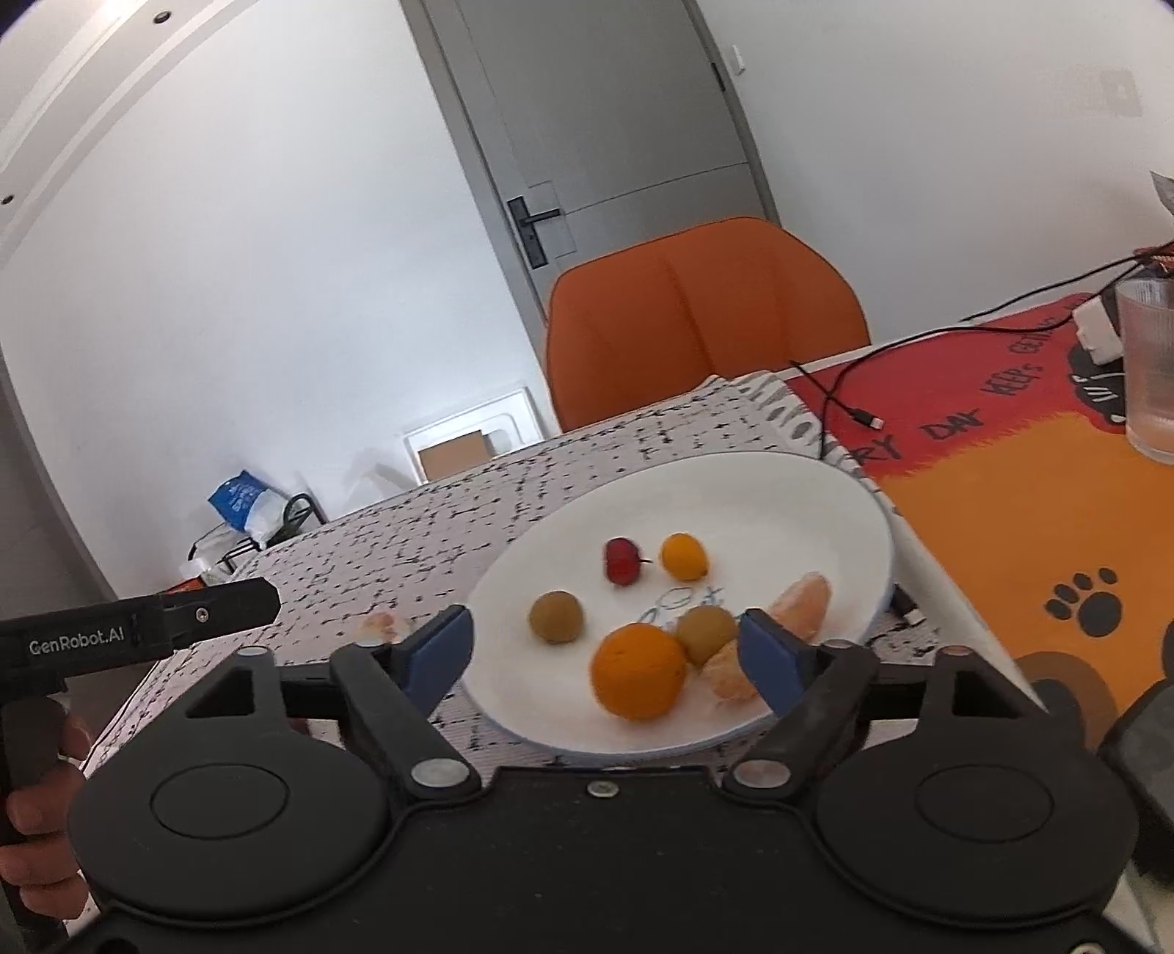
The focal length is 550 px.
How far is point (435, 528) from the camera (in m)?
0.464
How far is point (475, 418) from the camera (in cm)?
178.8
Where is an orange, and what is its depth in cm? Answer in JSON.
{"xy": [637, 667], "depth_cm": 19.6}
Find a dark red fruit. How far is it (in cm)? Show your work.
Location: (621, 555)
Edge pixels: (623, 538), (623, 585)
Span in pixels = 585 - 538 = 47 px
Physical span ≈ 2.5 cm
Distance = focal length · physical span / span in pixels = 550 · 2.5 / 47 = 29.3 cm
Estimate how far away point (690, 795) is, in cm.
5.4
